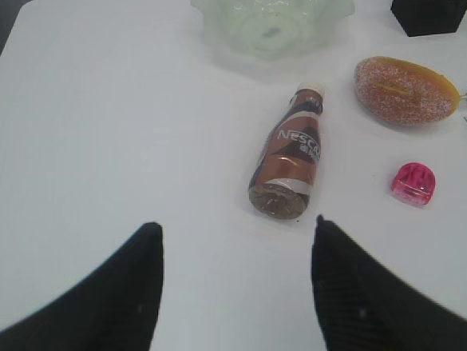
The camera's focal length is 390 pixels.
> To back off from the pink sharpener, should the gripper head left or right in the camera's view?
Left
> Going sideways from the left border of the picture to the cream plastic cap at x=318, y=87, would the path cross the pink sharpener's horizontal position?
No
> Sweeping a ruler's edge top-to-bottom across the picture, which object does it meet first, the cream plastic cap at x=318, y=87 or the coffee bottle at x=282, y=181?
The cream plastic cap
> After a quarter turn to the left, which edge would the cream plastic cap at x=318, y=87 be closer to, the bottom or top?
Top
